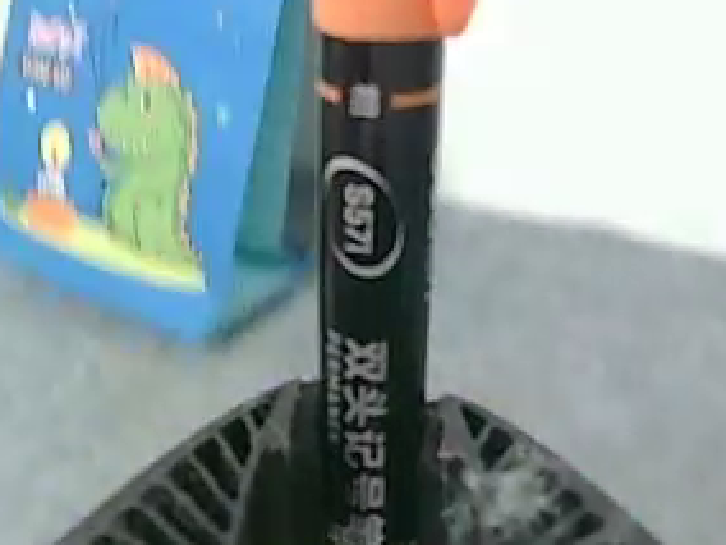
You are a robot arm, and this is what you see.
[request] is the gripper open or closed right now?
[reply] it looks closed around the black stick with the white lettering.
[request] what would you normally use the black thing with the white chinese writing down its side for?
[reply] it's a marker pen, so it's for writing or marking on things.
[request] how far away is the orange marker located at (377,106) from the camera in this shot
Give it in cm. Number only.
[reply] 11
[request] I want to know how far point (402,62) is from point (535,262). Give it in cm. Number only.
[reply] 46
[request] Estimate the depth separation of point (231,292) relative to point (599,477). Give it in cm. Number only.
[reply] 12
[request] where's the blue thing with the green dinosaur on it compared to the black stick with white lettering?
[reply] behind it, to the left
